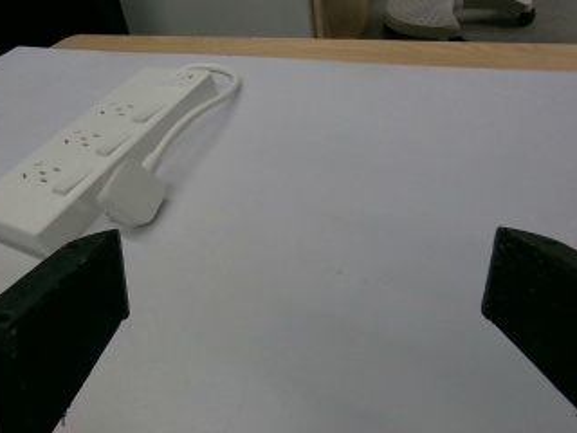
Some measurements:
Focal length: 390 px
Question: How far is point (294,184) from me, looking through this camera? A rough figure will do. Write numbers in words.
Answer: Two hundred seventy-one millimetres

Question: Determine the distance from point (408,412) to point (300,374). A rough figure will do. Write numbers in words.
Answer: Forty-eight millimetres

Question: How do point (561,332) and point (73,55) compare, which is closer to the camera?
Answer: Point (561,332)

